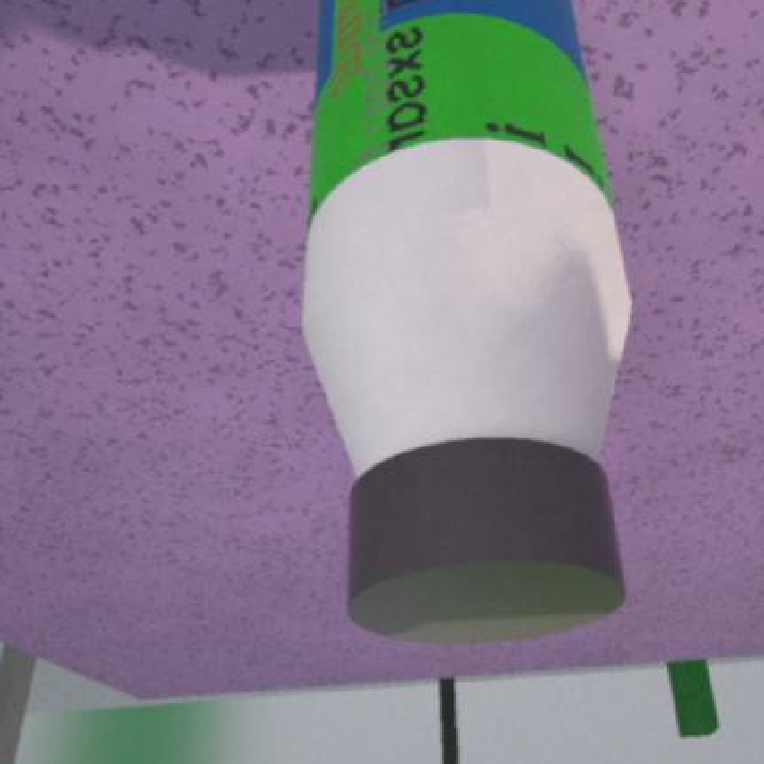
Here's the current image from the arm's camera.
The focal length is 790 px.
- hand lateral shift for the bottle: Right: 1.2 centimetres.
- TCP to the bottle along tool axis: 1.4 centimetres.
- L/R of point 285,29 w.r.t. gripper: Left.
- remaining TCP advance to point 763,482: 19.7 centimetres.
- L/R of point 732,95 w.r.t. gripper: Right.
